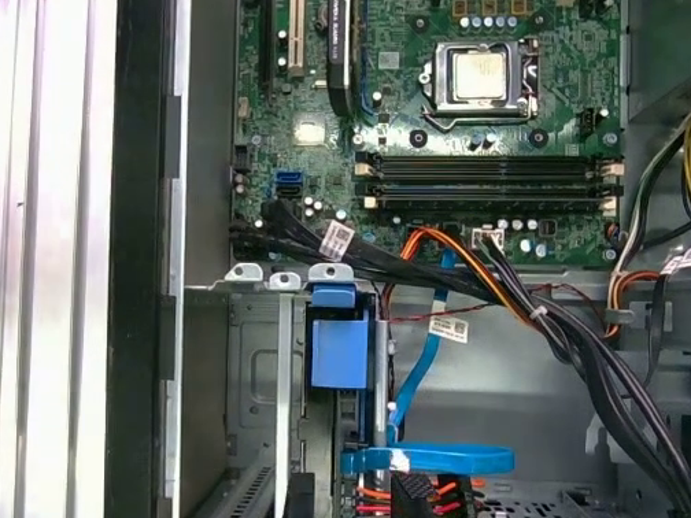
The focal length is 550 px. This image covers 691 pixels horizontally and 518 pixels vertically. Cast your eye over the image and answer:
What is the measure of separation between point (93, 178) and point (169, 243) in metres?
0.23

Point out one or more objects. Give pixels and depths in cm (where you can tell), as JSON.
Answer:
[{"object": "blue data cable", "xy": [428, 458]}, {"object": "disk", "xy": [337, 351], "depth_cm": 21.1}]

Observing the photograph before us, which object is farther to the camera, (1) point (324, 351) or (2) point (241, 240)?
(2) point (241, 240)

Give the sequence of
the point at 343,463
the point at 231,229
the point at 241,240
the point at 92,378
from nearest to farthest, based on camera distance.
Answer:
the point at 343,463, the point at 241,240, the point at 231,229, the point at 92,378

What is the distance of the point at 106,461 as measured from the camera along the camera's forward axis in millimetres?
195

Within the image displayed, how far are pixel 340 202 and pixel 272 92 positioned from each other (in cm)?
8.7

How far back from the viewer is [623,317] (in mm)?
314

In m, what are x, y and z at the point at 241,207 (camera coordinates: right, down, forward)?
(-0.069, -0.034, 0.360)

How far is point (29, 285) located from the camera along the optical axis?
387 mm

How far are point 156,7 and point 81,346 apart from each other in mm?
264

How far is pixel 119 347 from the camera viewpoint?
7.79 inches

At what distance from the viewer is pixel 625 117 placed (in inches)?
14.35

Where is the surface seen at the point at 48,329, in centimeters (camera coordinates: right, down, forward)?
(-21.7, 5.1, 38.4)

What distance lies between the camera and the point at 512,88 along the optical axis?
0.35 m

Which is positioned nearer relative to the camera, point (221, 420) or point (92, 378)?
point (221, 420)

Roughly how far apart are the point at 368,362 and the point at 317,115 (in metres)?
0.20

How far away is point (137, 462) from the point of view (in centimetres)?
19.4

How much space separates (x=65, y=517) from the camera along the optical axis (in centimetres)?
36.7
